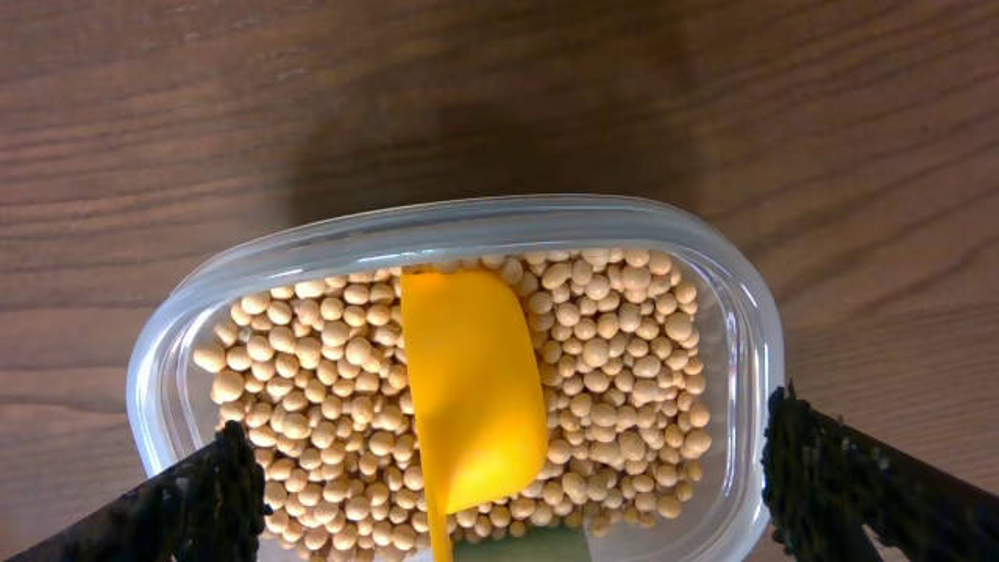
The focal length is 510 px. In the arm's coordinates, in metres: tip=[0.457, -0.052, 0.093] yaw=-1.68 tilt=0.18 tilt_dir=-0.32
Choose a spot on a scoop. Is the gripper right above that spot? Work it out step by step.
Scoop: at (470, 352)
Where the gripper would land: (489, 377)
Offset right in the picture ≈ -0.005 m
Offset up in the picture ≈ 0.007 m
Picture right, in the arm's axes = (cos(yaw), sin(yaw)) = (cos(-1.68), sin(-1.68)) = (-0.109, -0.994)
Picture up, in the arm's axes = (-sin(yaw), cos(yaw)) = (0.994, -0.109)
Move = offset right × picture right + offset up × picture up = -0.005 × (-0.109, -0.994) + 0.007 × (0.994, -0.109) = (0.008, 0.004) m
Target = tip + move = (0.457, -0.052) + (0.008, 0.004) = (0.465, -0.048) m
Length of the move = √(0.008² + 0.004²) = 0.009 m
Lined up (within 0.02 m)? 0.009 < 0.02, so yes
